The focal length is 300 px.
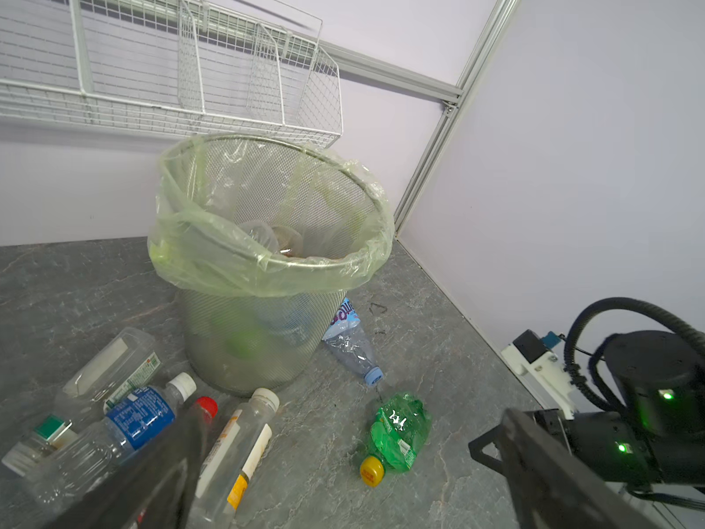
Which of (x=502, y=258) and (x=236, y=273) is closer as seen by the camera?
(x=236, y=273)

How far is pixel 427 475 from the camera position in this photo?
46.8 cm

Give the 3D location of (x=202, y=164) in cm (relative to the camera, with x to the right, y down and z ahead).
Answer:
(-19.4, -12.1, 37.7)

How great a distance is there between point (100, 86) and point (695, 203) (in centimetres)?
96.0

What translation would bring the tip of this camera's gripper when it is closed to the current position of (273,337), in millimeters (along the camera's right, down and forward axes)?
(-92, 32, 261)

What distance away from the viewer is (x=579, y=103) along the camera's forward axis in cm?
61.2

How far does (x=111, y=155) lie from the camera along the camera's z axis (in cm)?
48.9

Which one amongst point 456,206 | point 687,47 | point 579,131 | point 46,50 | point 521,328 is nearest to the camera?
point 46,50

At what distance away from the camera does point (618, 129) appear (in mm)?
572

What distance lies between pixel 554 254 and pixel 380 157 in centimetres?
47.1

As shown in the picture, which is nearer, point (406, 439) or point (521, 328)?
point (406, 439)

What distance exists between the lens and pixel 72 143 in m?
0.451

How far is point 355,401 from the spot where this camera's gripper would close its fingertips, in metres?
0.448

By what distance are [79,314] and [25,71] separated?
0.317 m

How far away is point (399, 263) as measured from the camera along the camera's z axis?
2.804 ft

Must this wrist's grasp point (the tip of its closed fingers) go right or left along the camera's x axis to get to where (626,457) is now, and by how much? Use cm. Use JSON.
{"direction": "right", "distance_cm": 24.9}

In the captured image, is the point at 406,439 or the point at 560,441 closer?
the point at 560,441

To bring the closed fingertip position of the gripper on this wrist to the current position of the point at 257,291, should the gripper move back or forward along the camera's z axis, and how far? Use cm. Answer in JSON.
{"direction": "forward", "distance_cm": 18.1}

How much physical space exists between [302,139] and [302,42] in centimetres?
17.7

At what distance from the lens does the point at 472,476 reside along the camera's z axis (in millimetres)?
494

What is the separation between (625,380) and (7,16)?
2.433 feet

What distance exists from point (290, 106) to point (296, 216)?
23.5 cm

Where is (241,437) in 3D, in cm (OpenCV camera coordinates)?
(-13.7, 19.8, 36.4)

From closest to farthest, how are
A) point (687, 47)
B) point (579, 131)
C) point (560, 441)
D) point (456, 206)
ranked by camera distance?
1. point (560, 441)
2. point (687, 47)
3. point (579, 131)
4. point (456, 206)

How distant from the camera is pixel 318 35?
1.727 ft

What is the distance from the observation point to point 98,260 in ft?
1.699

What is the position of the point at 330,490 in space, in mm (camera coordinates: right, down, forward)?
(-30, 286, 406)
